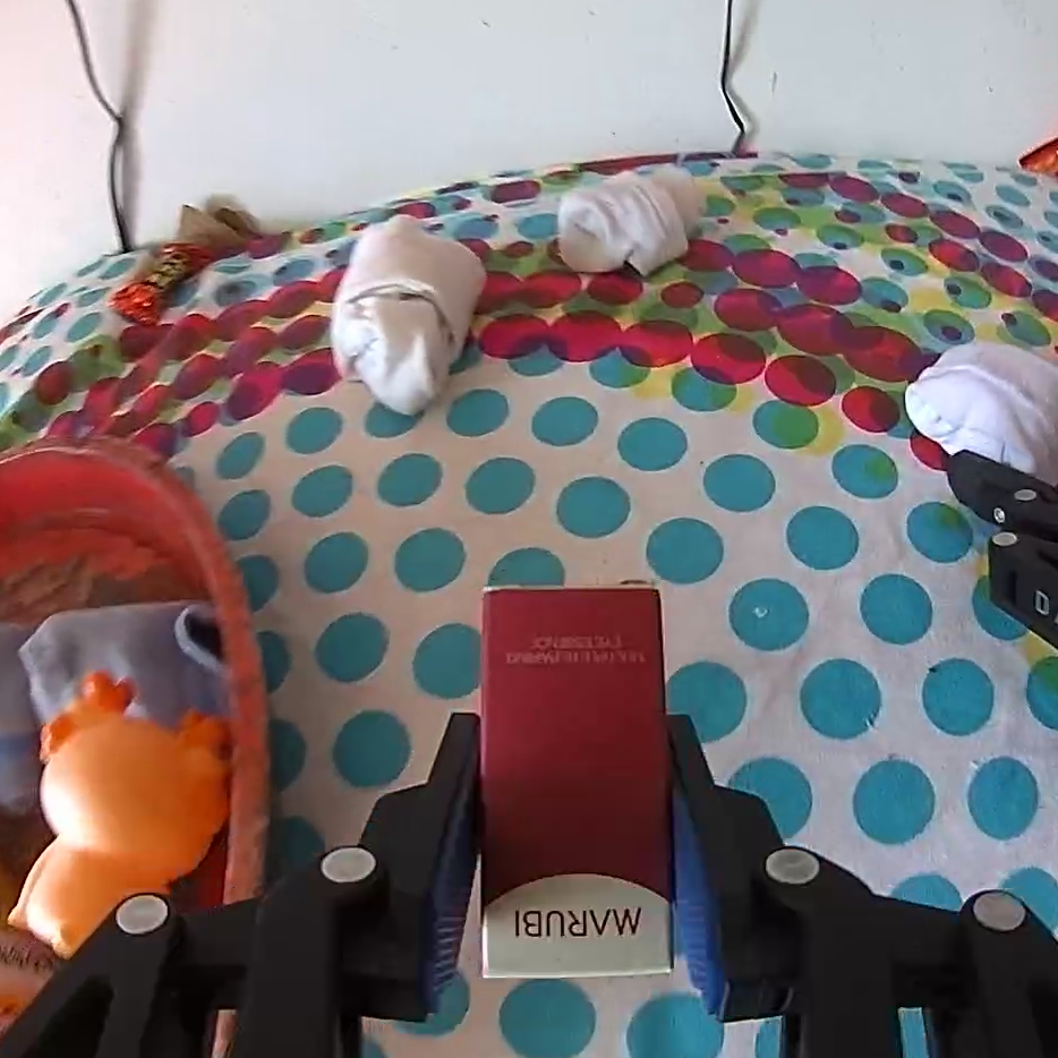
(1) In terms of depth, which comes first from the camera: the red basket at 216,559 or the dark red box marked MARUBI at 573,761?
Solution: the dark red box marked MARUBI
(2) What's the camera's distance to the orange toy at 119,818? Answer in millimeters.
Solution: roughly 134mm
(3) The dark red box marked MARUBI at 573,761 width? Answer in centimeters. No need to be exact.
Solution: roughly 3cm
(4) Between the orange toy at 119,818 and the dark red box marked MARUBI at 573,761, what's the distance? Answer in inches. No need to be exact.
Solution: roughly 5in
